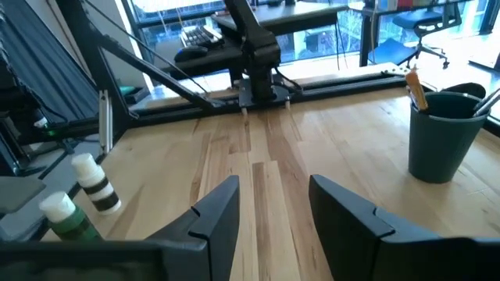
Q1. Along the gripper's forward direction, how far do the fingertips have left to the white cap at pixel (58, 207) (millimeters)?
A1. Estimated 133 millimeters.

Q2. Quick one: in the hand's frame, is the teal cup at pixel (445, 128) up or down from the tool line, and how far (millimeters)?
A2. It's 34 millimeters down.

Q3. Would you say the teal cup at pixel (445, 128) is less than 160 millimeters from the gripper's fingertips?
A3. No.

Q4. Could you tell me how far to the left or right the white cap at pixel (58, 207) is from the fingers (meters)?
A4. Roughly 0.226 meters to the left.

